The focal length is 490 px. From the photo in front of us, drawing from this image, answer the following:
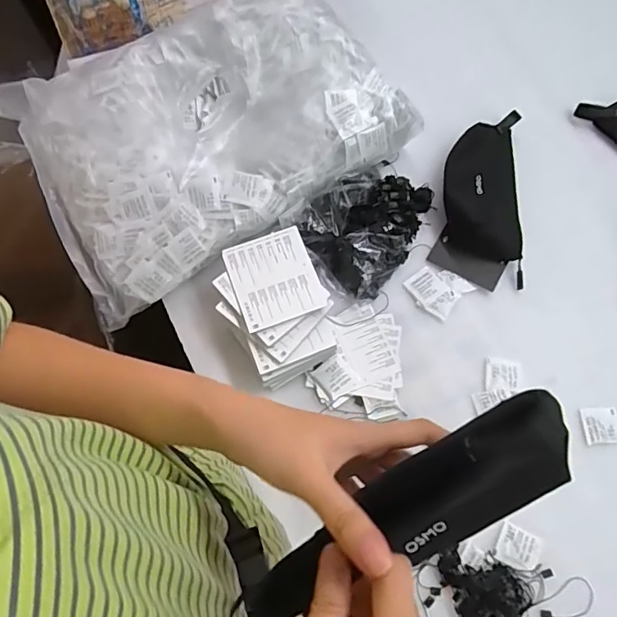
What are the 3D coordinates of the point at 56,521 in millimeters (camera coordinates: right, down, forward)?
(-101, 85, 195)

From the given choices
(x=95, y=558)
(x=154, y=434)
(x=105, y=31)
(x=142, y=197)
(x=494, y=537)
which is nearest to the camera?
(x=95, y=558)

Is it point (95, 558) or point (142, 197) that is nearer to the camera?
point (95, 558)

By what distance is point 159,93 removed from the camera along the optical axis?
61.6 cm

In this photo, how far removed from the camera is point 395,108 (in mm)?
617

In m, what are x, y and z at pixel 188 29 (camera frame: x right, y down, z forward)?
(-0.167, -0.389, 0.678)

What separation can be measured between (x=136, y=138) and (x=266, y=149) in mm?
154

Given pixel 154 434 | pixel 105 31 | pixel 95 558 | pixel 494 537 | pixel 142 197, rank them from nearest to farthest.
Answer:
1. pixel 95 558
2. pixel 154 434
3. pixel 494 537
4. pixel 142 197
5. pixel 105 31

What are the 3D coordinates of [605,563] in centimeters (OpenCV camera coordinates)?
(30.8, 26.4, 50.3)

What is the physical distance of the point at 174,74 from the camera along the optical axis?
0.646 meters

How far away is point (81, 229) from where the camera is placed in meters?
0.590

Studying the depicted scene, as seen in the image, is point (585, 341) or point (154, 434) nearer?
point (154, 434)

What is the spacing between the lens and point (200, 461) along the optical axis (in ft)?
1.320

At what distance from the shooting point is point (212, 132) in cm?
58.4

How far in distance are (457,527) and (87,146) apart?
1.851ft

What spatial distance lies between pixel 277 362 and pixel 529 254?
0.345 metres

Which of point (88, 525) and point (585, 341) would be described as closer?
point (88, 525)

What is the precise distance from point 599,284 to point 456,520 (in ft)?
1.548

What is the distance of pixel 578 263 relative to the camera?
0.619 metres

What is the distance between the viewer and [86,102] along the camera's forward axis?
614 mm

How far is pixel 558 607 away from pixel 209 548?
1.295ft

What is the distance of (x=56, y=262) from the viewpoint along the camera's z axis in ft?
3.057

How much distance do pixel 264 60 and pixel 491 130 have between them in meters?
0.318
